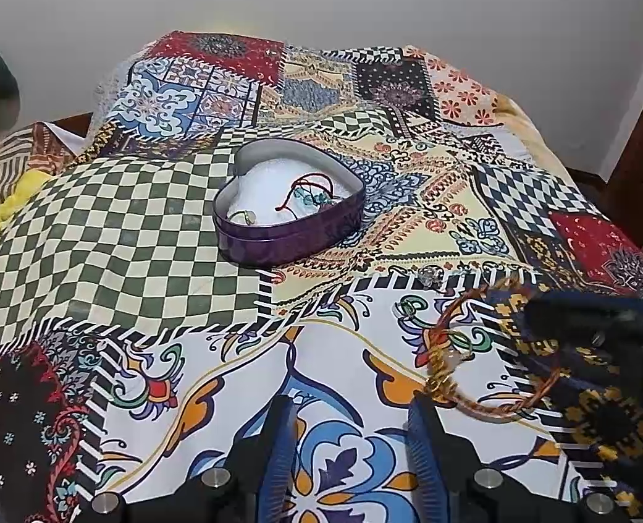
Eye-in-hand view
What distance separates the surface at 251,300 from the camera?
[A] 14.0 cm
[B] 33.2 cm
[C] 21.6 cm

C

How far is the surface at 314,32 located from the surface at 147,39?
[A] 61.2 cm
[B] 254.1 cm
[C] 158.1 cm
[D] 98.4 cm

A

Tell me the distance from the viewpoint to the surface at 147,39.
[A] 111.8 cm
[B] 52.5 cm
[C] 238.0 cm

A

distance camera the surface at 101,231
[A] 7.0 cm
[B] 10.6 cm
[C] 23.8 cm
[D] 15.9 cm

C

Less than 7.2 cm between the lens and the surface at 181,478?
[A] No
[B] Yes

A

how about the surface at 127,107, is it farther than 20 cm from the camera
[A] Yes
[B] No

A

